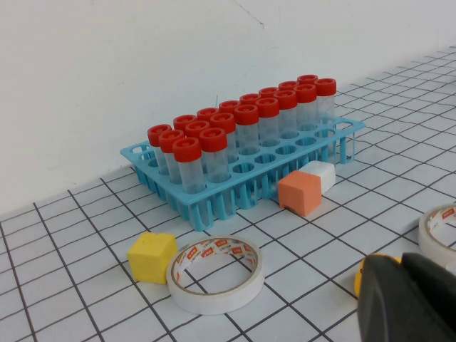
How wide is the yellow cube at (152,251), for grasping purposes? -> 4 cm
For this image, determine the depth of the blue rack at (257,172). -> 50 cm
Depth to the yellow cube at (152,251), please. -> 41 cm
